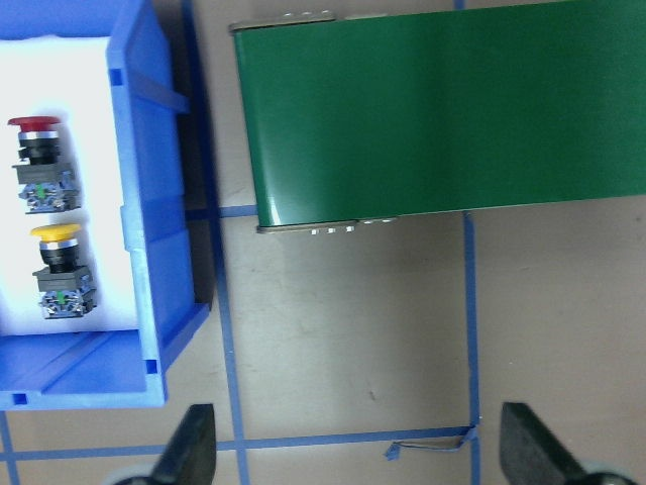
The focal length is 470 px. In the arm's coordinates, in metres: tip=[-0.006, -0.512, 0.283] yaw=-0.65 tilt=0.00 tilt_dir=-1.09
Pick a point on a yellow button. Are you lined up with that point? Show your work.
Yellow button: pixel (57, 232)
Spot straight below the gripper: (339, 269)
Gap right in the image ≈ -0.234 m
Gap up in the image ≈ 0.046 m
Image right, in the arm's axes = (cos(yaw), sin(yaw)) = (cos(-0.65), sin(-0.65)) = (0.796, -0.605)
Image up, in the arm's axes = (-sin(yaw), cos(yaw)) = (0.605, 0.796)
Move = gap right × image right + gap up × image up = -0.234 × (0.796, -0.605) + 0.046 × (0.605, 0.796) = (-0.158, 0.178) m
Target = tip + move = (-0.006, -0.512) + (-0.158, 0.178) = (-0.164, -0.334) m
Distance to move = √((-0.158)² + 0.178²) = 0.238 m
Lined up (within 0.02 m)? 0.238 ≥ 0.02, so no
